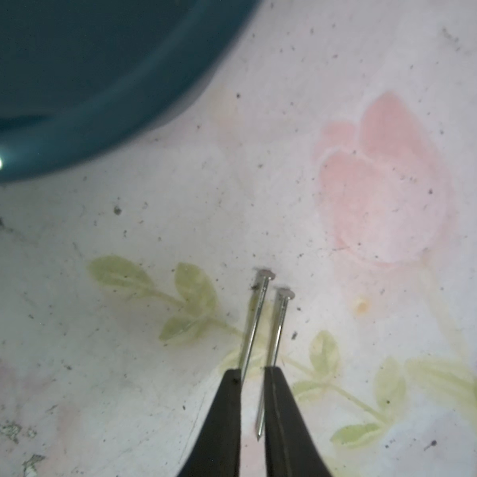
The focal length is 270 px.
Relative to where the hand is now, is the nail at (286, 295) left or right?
Right.

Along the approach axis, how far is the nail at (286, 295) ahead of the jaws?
2.6 cm.

